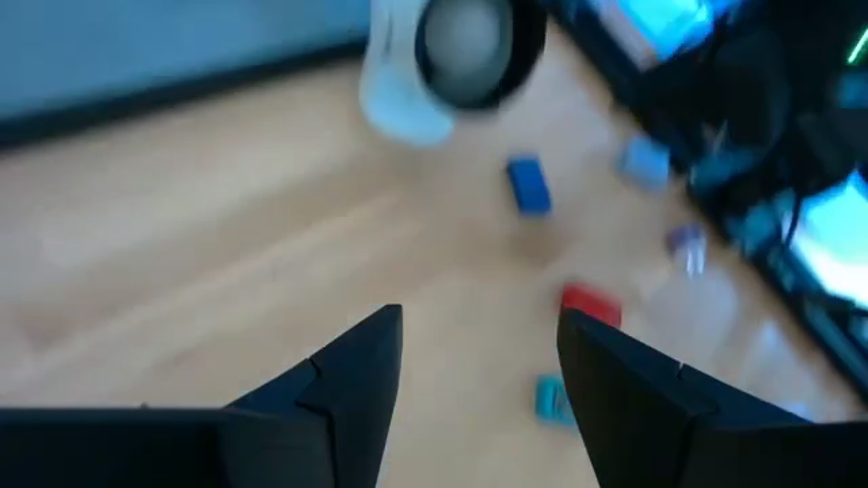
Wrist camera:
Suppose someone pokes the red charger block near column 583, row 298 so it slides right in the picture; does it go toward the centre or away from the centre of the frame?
Away from the centre.
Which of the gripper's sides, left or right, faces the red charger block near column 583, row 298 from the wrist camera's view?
Right.
